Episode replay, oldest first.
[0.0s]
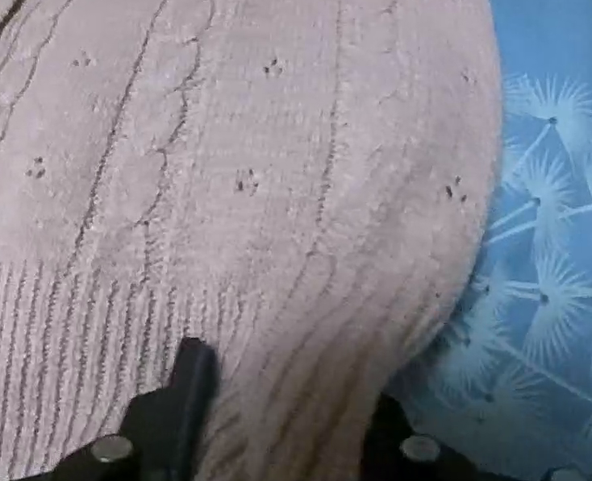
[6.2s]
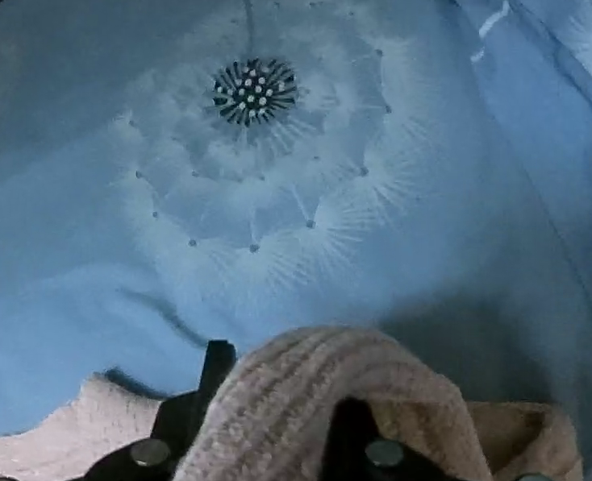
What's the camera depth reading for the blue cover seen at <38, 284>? ~263 mm
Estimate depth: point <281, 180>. ~233 mm
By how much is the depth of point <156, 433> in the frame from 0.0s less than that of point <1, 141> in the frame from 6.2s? 266 mm
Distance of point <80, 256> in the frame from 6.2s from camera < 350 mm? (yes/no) yes
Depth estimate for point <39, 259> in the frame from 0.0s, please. ~131 mm
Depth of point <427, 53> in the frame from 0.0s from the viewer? ~166 mm
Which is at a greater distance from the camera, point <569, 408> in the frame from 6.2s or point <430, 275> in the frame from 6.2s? point <430, 275> in the frame from 6.2s
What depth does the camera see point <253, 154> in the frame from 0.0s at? ~148 mm
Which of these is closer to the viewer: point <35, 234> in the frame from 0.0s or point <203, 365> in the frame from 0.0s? point <203, 365> in the frame from 0.0s
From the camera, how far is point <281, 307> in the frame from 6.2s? ~206 mm
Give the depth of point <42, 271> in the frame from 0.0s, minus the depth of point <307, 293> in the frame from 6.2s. -74 mm
